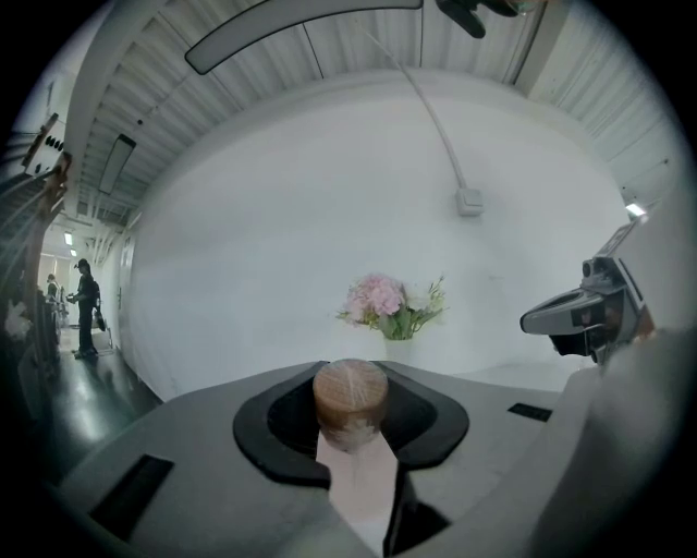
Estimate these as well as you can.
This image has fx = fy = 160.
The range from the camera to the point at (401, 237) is 530 mm.
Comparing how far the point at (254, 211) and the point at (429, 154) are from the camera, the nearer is the point at (429, 154).
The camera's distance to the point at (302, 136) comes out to 668 mm.
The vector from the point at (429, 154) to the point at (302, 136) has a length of 620 mm.
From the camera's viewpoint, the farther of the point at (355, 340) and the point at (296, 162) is the point at (296, 162).
